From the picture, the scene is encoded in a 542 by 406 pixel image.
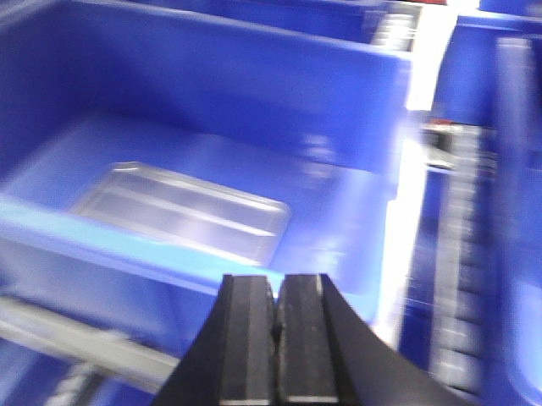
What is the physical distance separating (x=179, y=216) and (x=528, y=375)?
0.37 meters

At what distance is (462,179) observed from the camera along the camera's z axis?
22.72 inches

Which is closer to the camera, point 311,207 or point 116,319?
point 116,319

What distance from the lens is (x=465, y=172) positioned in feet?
1.92

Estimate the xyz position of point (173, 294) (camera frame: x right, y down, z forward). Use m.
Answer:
(-0.066, 0.072, 0.282)

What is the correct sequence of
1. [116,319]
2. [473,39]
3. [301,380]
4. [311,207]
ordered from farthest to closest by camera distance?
[473,39] > [311,207] > [116,319] > [301,380]

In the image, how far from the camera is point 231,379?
76 millimetres

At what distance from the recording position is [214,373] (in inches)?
3.07

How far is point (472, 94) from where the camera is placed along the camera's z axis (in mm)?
626

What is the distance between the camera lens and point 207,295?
264 millimetres

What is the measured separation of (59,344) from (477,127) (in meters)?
0.63

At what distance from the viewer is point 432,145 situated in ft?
2.07

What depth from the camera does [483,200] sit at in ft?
1.77

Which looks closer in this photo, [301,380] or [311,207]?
[301,380]

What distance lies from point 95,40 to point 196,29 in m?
0.16

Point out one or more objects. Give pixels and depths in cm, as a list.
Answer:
- silver tray (182, 211): 50.0 cm
- blue box (254, 75): 52.4 cm

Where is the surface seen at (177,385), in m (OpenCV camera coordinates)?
(-0.016, 0.035, 0.074)

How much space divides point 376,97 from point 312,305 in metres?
0.43
